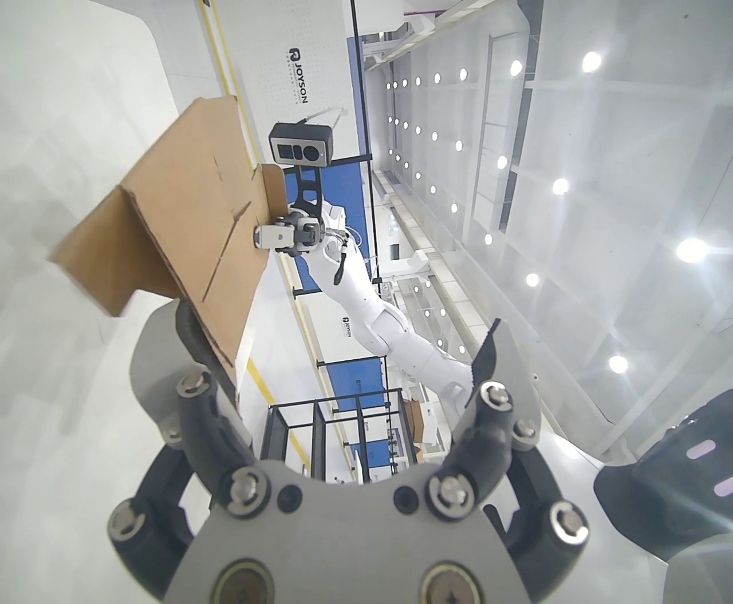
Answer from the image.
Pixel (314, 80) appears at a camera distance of 2.33 m.
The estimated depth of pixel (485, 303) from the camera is 5.55 m.
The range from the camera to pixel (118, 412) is 0.26 m.
